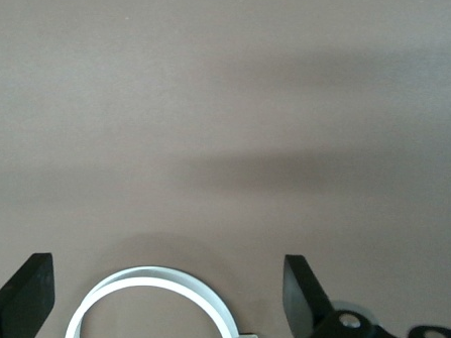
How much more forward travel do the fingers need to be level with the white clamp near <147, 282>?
17.4 cm

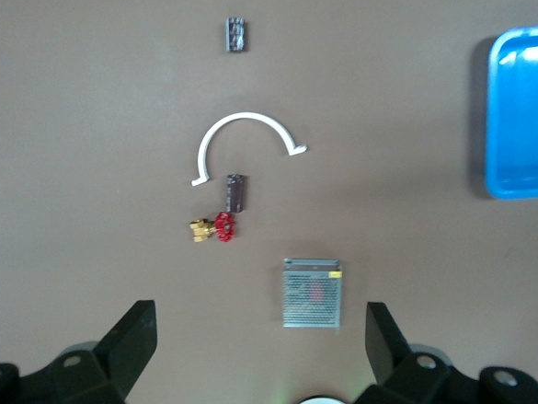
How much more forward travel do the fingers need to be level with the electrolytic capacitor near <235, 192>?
43.7 cm

